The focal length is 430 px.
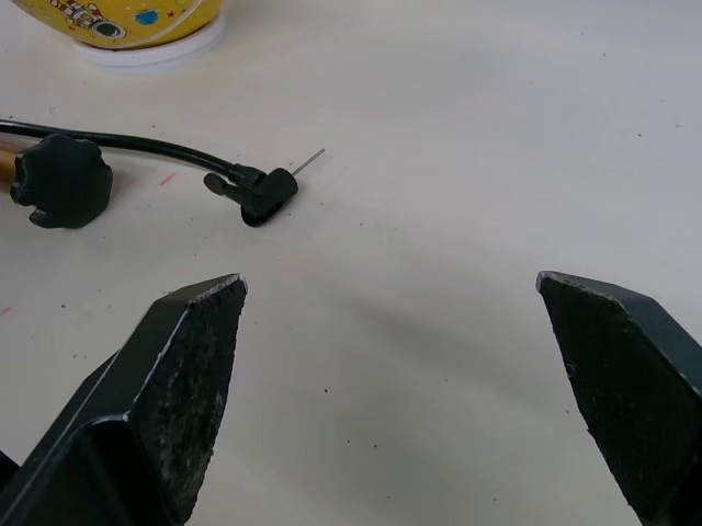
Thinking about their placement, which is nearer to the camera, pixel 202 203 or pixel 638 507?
pixel 638 507

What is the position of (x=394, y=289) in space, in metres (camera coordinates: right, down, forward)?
(0.017, 0.012, 0.176)

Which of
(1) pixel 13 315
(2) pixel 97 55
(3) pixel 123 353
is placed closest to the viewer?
(3) pixel 123 353

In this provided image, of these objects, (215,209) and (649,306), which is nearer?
(649,306)

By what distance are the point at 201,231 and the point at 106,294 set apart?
4.9 centimetres

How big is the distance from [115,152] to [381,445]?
0.743ft

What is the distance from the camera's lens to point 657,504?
2.55 inches

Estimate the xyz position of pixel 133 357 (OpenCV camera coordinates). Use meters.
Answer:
(-0.032, 0.014, 0.062)

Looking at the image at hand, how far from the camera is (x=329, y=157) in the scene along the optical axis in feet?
0.775

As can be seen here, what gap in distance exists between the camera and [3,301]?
187 mm

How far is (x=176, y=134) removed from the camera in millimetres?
256

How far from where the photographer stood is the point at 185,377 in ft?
0.224

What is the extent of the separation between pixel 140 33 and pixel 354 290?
9.77 inches

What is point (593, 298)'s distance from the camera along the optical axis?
0.260 ft

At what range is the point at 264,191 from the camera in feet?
0.685

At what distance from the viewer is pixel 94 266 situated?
198 mm

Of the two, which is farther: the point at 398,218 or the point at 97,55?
the point at 97,55

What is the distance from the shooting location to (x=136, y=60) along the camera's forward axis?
310mm

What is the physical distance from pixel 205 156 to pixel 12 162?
9.1 centimetres

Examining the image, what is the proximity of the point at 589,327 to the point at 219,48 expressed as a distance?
0.336 meters

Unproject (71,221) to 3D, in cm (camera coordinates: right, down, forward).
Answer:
(-13.8, -1.9, 20.9)

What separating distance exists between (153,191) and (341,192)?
0.101 meters

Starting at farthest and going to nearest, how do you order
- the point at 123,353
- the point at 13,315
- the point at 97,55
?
the point at 97,55
the point at 13,315
the point at 123,353
